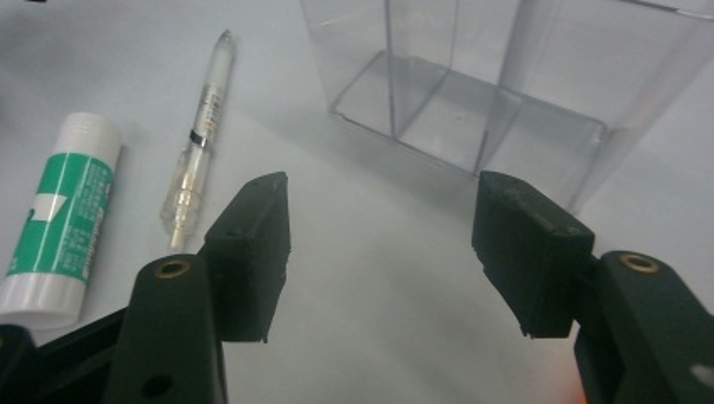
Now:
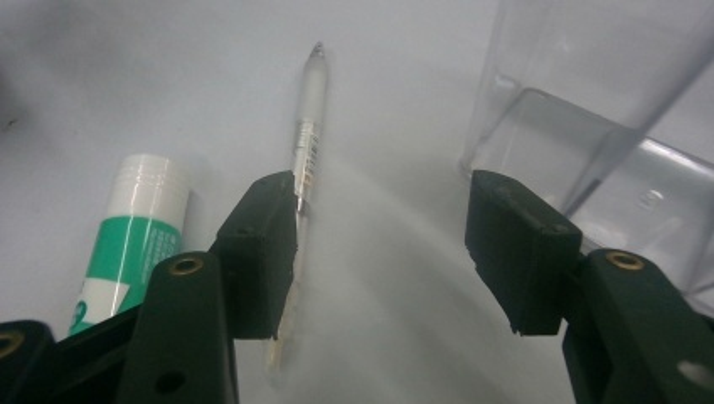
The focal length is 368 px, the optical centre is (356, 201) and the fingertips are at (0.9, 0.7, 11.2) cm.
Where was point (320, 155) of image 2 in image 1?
[223, 110]
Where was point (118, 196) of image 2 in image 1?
[62, 142]
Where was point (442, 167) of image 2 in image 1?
[318, 112]
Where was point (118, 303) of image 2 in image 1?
[58, 208]
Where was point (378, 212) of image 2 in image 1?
[269, 148]
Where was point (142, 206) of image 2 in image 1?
[81, 148]
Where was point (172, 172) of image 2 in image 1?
[106, 127]
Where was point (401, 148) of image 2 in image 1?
[286, 101]
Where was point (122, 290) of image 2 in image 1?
[59, 200]
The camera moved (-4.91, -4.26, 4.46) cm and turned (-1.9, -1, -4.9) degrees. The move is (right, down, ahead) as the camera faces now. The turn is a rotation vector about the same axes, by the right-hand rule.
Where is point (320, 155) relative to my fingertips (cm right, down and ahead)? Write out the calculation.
In image 1: (223, 110)
Lens distortion: small
Without the rotation = (223, 110) rotated by (1.9, 1, 4.9) degrees = (238, 87)
Disparity in x = 238 - 320 = -82 px
Pixels from centre = 238 - 356 = -118 px
Depth = (focal length * move right - pixels from centre * move ahead) / disparity = (368 * (-4.91) - (-118) * 4.46) / (-82) = (-1806.88 - (-526.28)) / (-82) = -1280.6 / (-82) = 15.6 cm
Right of the camera = (x - centre x) * depth / focal length = (320 - 356) * 15.6 / 368 = -1.5 cm
Down from the camera = (y - centre y) * depth / focal length = (155 - 201) * 15.6 / 368 = -1.9 cm
Offset = (right, down, depth) - fingertips = (-1.5, -1.9, 15.6) - (0.9, 0.7, 11.2) = (-2.4, -2.6, 4.4) cm
Would closing now pinch that exact spot? no
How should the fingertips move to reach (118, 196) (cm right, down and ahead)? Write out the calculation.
In image 1: (62, 142)
Lens distortion: small
Without the rotation = (62, 142) rotated by (1.9, 1, 4.9) degrees = (77, 106)
Disparity in y = 106 - 196 = -90 px
Pixels from centre = 106 - 201 = -95 px
Depth = (focal length * move down - pixels from centre * move ahead) / disparity = (368 * (-4.26) - (-95) * 4.46) / (-90) = (-1567.68 - (-423.7)) / (-90) = -1143.98 / (-90) = 12.7 cm
Right of the camera = (x - centre x) * depth / focal length = (118 - 356) * 12.7 / 368 = -8.2 cm
Down from the camera = (y - centre y) * depth / focal length = (196 - 201) * 12.7 / 368 = -0.2 cm
Offset = (right, down, depth) - fingertips = (-8.2, -0.2, 12.7) - (0.9, 0.7, 11.2) = (-9.1, -0.9, 1.5) cm
Would closing now pinch that exact spot? no
